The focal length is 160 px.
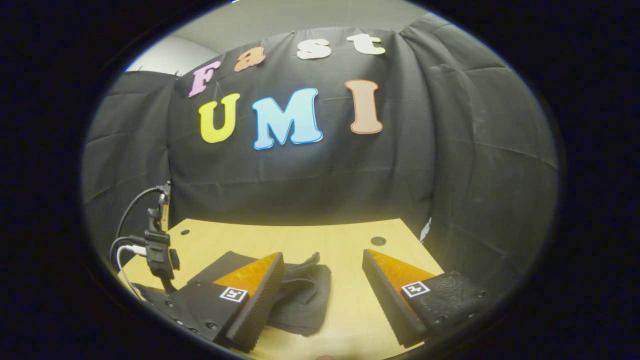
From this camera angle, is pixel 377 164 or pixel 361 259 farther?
pixel 377 164

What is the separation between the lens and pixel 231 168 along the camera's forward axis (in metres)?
0.797

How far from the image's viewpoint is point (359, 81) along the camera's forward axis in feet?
2.070

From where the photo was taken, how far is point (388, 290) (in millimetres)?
71

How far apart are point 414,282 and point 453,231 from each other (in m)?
0.635

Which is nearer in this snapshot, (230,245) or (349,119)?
(230,245)

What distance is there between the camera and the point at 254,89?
0.712 meters

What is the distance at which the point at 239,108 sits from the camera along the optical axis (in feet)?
2.427

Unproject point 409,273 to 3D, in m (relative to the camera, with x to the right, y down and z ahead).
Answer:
(0.063, 0.072, 0.086)

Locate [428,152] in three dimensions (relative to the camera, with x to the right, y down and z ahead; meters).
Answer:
(0.519, -0.174, 0.650)

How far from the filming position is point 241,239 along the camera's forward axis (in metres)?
0.558

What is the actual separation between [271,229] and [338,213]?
32.3 centimetres

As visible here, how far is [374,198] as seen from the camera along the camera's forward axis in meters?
0.760

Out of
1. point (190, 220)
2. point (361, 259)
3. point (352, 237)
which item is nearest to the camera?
point (361, 259)

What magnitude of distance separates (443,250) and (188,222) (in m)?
1.289

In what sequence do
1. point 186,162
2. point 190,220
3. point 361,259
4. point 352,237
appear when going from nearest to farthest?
point 361,259
point 352,237
point 190,220
point 186,162

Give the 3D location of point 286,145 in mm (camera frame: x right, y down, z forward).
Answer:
(-164, -205, 725)

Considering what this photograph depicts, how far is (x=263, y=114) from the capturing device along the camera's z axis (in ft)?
2.344

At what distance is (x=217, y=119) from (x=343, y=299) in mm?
1142

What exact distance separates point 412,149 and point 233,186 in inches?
37.61

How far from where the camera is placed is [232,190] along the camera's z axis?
81.5 cm

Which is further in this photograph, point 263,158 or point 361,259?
point 263,158

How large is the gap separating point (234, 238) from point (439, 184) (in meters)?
0.937
